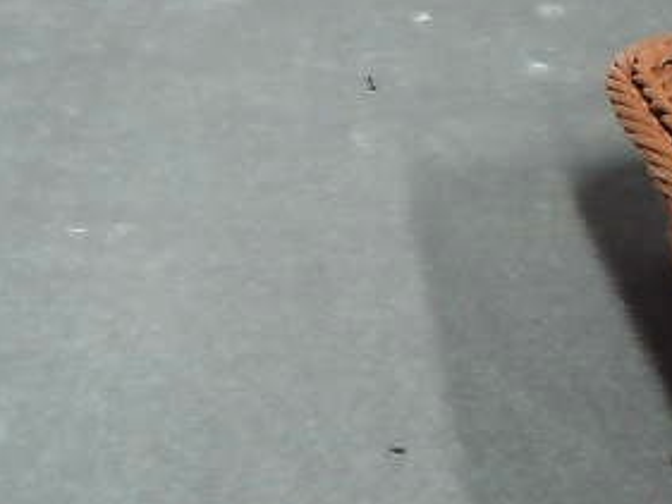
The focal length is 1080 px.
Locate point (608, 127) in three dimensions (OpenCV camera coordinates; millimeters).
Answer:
(113, -51, 467)

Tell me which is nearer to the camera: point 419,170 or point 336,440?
point 336,440

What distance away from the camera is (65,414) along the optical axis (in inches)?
12.31

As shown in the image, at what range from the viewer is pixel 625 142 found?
45.4cm

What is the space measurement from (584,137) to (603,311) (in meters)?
0.124

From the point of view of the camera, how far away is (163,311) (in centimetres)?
35.8

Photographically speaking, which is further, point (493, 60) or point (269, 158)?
point (493, 60)

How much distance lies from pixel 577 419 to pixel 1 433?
16.5cm

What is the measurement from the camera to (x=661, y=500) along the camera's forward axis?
0.284 m

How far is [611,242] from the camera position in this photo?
1.278 ft

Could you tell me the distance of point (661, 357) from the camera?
334 mm

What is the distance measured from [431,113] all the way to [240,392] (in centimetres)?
20.3

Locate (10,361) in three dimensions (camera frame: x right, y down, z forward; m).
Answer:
(-0.102, 0.034, 0.334)

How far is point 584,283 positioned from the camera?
14.53 inches

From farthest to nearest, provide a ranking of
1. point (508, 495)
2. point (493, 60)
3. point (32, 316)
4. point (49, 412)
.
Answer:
point (493, 60) > point (32, 316) > point (49, 412) > point (508, 495)

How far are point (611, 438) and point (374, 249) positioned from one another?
0.118 meters

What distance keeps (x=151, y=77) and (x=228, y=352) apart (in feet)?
0.730

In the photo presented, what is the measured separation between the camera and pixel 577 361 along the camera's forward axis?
13.09 inches

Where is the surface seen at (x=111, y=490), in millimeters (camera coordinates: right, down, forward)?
(-61, 65, 286)

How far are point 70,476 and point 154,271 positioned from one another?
103 millimetres

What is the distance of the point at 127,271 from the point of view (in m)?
0.378

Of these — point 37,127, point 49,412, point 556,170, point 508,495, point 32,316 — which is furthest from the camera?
point 37,127

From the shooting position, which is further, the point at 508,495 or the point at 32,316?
the point at 32,316
